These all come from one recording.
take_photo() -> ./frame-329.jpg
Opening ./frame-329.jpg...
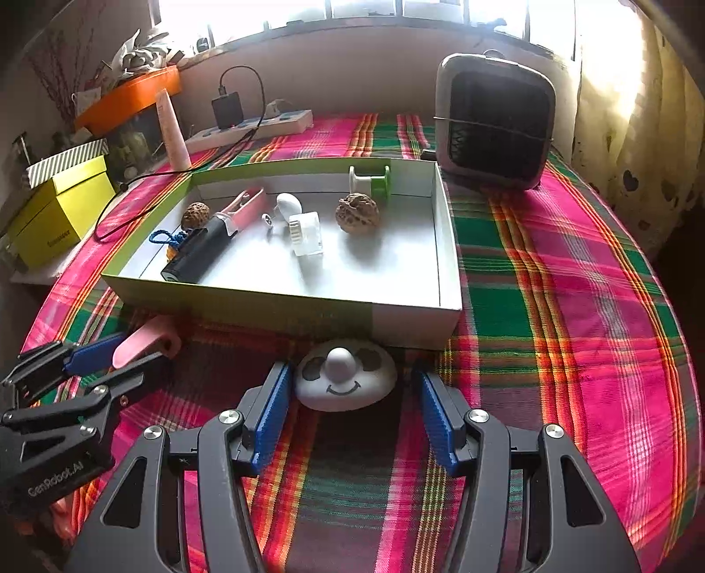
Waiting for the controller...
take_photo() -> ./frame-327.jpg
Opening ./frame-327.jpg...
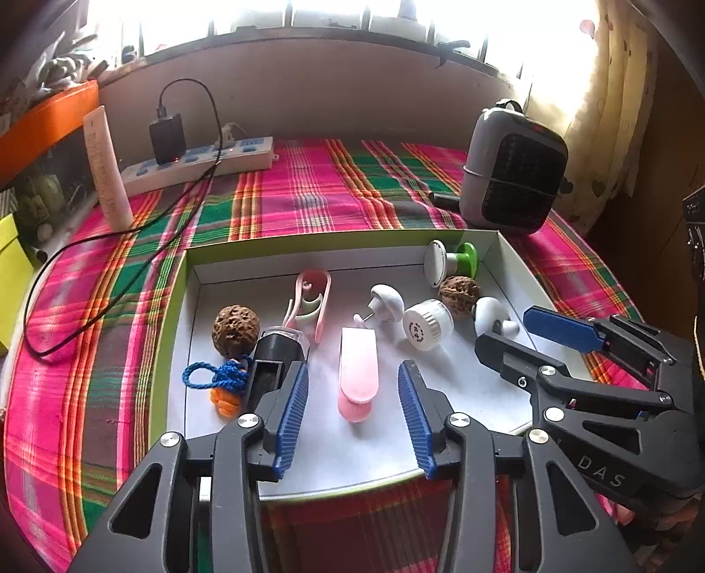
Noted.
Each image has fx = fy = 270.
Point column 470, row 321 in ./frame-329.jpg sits 6 inches from the camera.
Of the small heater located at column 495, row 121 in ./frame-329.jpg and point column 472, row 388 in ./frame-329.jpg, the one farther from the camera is the small heater located at column 495, row 121 in ./frame-329.jpg.
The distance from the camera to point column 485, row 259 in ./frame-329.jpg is 7 inches.
